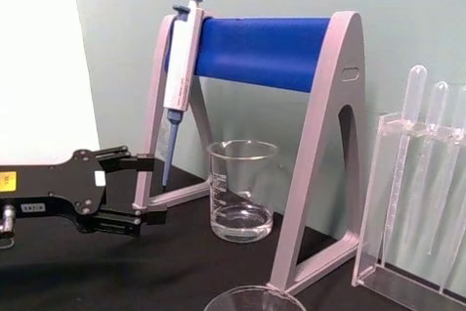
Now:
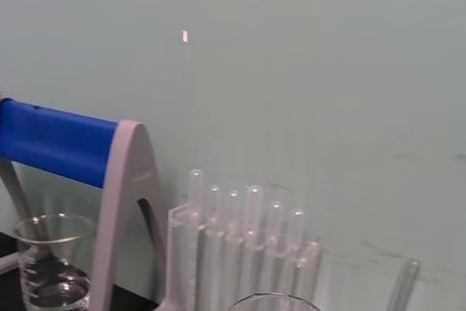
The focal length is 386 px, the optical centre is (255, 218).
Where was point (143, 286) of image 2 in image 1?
[322, 218]
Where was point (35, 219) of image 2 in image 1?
[223, 143]
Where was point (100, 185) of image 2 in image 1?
[306, 88]
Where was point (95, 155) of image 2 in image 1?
[302, 57]
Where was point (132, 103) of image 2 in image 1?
[330, 12]
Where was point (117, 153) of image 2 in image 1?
[330, 47]
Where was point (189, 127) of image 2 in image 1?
[399, 28]
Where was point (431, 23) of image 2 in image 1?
out of view
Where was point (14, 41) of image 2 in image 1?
out of view
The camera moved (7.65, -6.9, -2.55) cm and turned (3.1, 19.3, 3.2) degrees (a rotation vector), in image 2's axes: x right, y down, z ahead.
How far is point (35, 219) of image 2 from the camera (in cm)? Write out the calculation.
Same point in image 1: (223, 143)
Lens distortion: small
Corrected for the turn = (223, 143) rotated by (-3.1, -19.3, -3.2) degrees = (80, 165)
Shift in y = 165 - 219 = -54 px
Pixels from centre = 165 - 218 = -53 px
Depth = (focal length · move down - pixels from centre · move ahead) / shift = (386 · (-6.9) - (-53) · (-2.55)) / (-54) = (-2663.4 - 135.15) / (-54) = -2798.55 / (-54) = 51.8 cm
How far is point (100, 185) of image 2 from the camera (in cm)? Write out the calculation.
Same point in image 1: (306, 88)
Lens distortion: small
Corrected for the turn = (306, 88) rotated by (-3.1, -19.3, -3.2) degrees = (168, 110)
Shift in y = 110 - 185 = -75 px
Pixels from centre = 110 - 218 = -108 px
Depth = (focal length · move down - pixels from centre · move ahead) / shift = (386 · (-6.9) - (-108) · (-2.55)) / (-75) = (-2663.4 - 275.4) / (-75) = -2938.8 / (-75) = 39.2 cm
